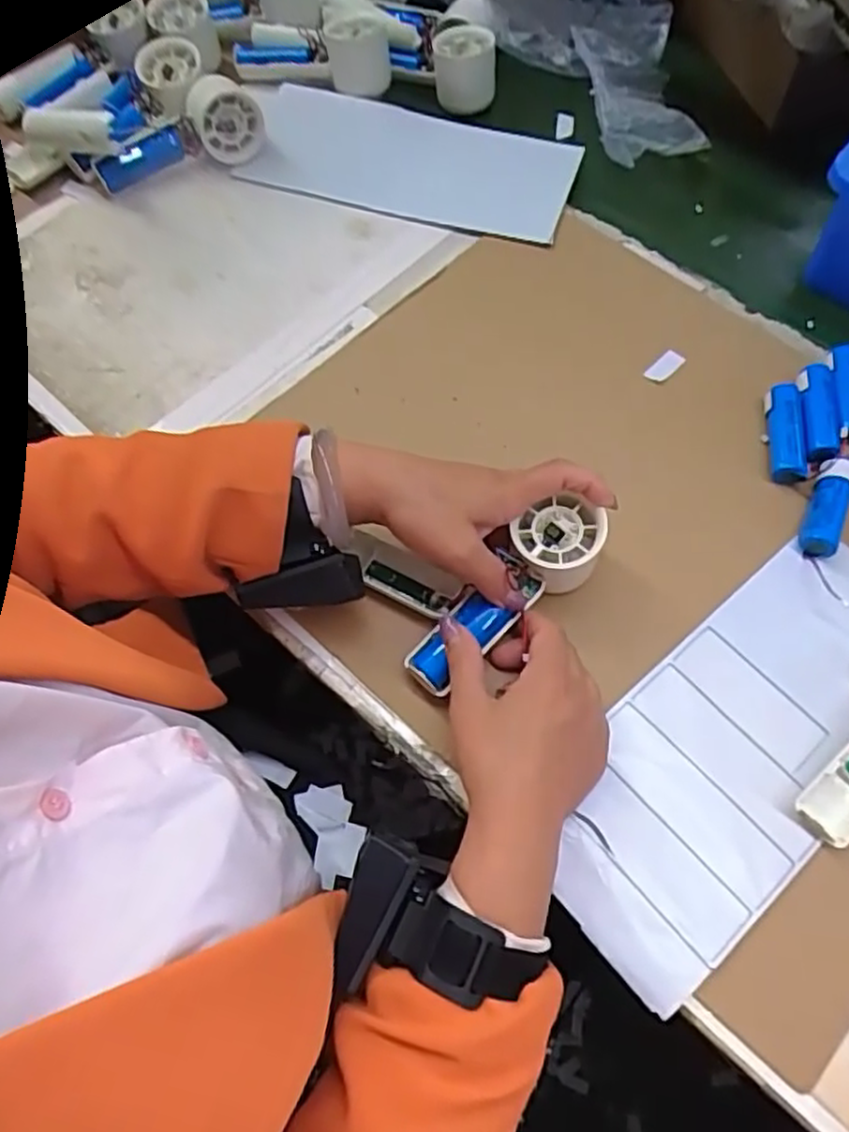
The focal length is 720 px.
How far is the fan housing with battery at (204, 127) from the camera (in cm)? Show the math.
Edges: (109, 194), (246, 90)
True size ≈ 14.9 cm
Size in the image = √((246 − 109)² + (194 − 90)²) = 172 px
Distance from the camera = focal length × true size / size in the image = 720 × 14.9 / 172 = 62.4 cm
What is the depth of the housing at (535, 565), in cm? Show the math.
Edges: (405, 669), (602, 507)
True size ≈ 15.8 cm
Size in the image = √((602 − 405)² + (669 − 507)²) = 255 px
Distance from the camera = focal length × true size / size in the image = 720 × 15.8 / 255 = 44.6 cm
